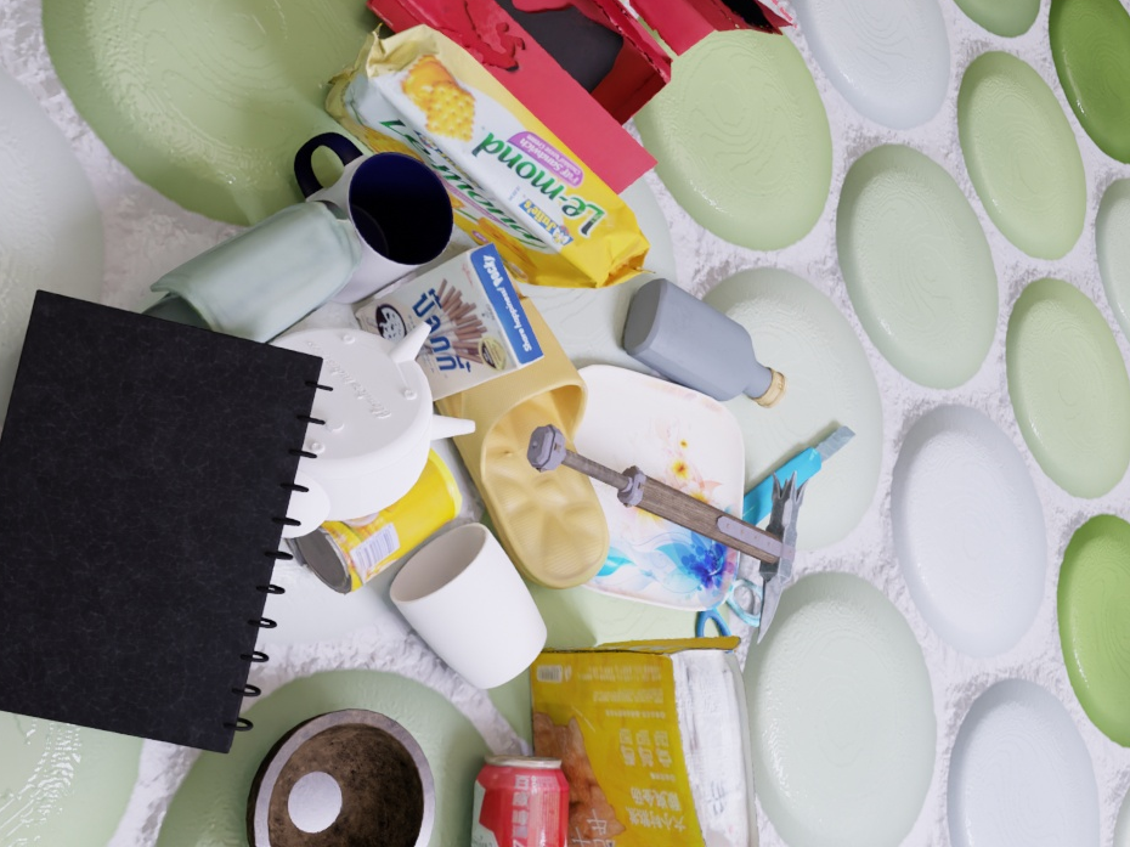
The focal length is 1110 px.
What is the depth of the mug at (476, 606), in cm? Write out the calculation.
Opposite edges: (424, 545), (521, 674)
Physical size ≈ 11.4 cm
Apparent size = √((521 - 424)² + (674 - 545)²) = 161 px
Depth = focal length × physical size / apparent size = 1110 × 11.4 / 161 = 78.6 cm
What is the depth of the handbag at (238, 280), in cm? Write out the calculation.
Opposite edges: (149, 315), (343, 213)
Physical size ≈ 14.0 cm
Apparent size = √((343 - 149)² + (315 - 213)²) = 219 px
Depth = focal length × physical size / apparent size = 1110 × 14.0 / 219 = 71.0 cm
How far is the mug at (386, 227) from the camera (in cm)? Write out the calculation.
Opposite edges: (328, 132), (376, 292)
Physical size ≈ 11.5 cm
Apparent size = √((376 - 328)² + (292 - 132)²) = 167 px
Depth = focal length × physical size / apparent size = 1110 × 11.5 / 167 = 76.4 cm
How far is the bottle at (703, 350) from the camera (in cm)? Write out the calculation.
Opposite edges: (629, 304), (780, 397)
Physical size ≈ 15.4 cm
Apparent size = √((780 - 629)² + (397 - 304)²) = 177 px
Depth = focal length × physical size / apparent size = 1110 × 15.4 / 177 = 96.6 cm
